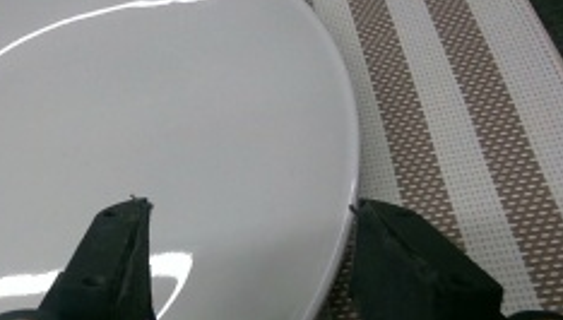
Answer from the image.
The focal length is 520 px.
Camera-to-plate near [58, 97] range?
18.5 cm.
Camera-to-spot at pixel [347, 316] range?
12.5 cm.
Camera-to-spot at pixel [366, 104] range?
16.4 cm.
